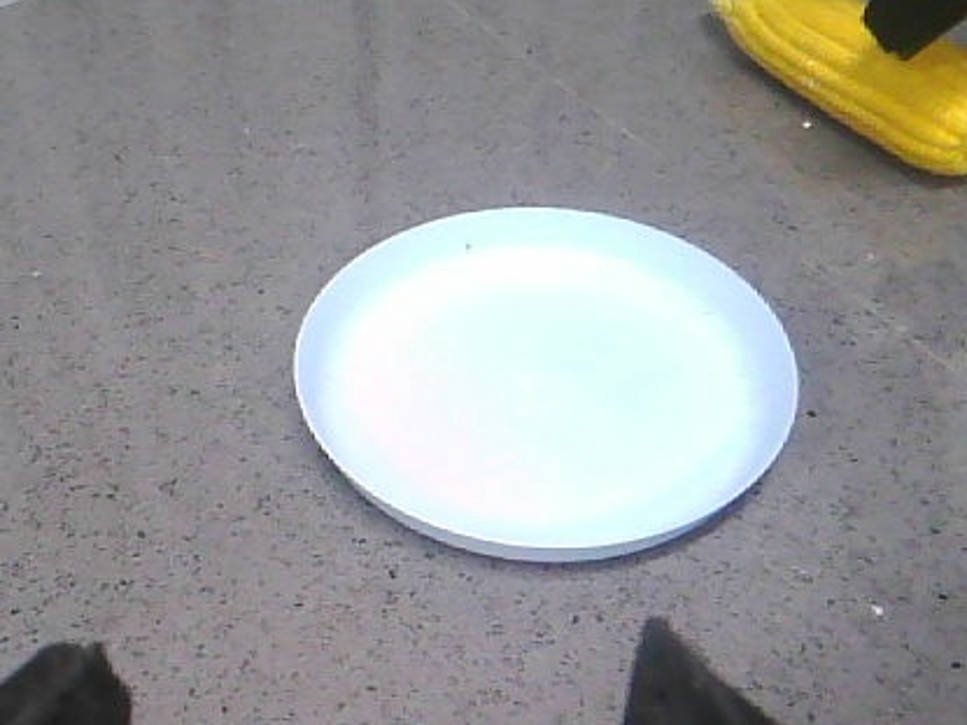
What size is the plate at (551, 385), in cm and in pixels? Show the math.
Actual span ~ 18.0 cm
Opposite edges: (297, 384), (795, 384)
Span in pixels = 795 - 297 = 498 px
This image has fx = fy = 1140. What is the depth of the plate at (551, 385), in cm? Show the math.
Distance = focal length * actual span / span in pixels = 1140 * 18.0 / 498 = 41.2 cm
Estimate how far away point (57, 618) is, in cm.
37.4
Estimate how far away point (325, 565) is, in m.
0.384
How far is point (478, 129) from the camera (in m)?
0.563
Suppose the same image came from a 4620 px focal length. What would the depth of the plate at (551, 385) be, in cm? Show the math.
Distance = focal length * actual span / span in pixels = 4620 * 18.0 / 498 = 167.0 cm
